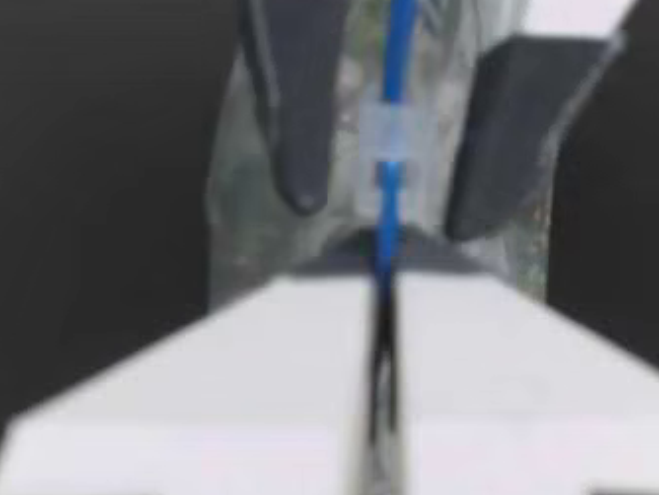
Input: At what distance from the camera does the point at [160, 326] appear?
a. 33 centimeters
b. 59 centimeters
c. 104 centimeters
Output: a
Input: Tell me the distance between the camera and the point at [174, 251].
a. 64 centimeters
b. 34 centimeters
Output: b
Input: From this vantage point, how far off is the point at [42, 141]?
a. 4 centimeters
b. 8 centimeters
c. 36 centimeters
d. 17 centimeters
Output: c
